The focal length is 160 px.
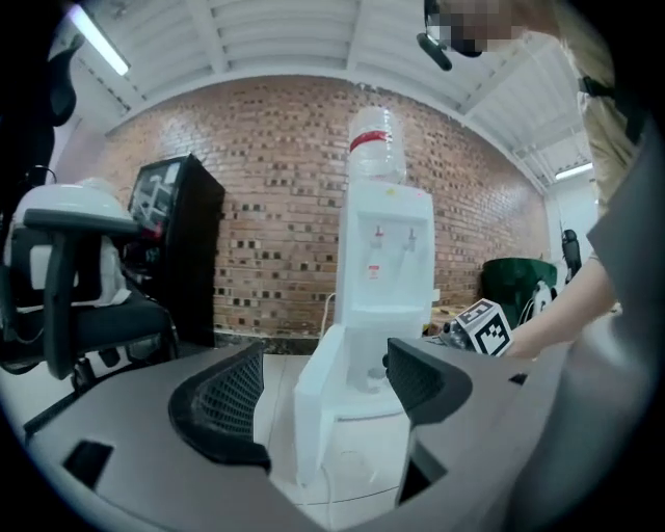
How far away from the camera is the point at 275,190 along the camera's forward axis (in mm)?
925

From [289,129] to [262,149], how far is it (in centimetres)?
26.1

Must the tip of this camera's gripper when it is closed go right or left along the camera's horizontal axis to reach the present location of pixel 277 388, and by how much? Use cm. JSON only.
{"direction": "left", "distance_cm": 25.0}

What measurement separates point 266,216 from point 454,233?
4.830 ft

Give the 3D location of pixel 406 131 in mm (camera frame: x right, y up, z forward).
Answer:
(691, 1190, 1074)

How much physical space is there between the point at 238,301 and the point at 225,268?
22.2cm

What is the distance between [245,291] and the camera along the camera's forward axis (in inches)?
34.97

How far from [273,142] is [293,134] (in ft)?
0.521

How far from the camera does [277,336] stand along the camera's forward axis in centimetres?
90.8

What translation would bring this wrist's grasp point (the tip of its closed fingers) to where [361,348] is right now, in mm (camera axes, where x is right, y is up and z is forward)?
(90, -214, 341)

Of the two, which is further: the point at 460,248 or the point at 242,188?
the point at 460,248

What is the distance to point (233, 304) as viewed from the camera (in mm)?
872

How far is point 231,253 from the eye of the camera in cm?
87.9

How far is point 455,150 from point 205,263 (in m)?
2.378

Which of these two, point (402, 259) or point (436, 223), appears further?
point (436, 223)

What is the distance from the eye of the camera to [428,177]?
3.572 ft

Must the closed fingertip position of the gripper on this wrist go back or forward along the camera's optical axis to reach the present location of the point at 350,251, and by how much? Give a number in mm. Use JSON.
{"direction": "forward", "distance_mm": 344}

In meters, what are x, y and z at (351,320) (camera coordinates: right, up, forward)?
(0.064, -0.167, 0.441)

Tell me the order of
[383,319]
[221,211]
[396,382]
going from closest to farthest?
1. [396,382]
2. [383,319]
3. [221,211]

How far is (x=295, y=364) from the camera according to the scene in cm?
81.4

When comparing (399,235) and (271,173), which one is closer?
(399,235)

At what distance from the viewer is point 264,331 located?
0.896 metres

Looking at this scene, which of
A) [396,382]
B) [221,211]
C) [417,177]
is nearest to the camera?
[396,382]

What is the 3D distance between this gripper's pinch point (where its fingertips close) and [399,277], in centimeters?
42.5

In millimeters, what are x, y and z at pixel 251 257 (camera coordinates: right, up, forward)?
(-475, 39, 899)

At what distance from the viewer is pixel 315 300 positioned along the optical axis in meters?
0.948

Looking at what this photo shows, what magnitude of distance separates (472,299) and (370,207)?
4.867 feet
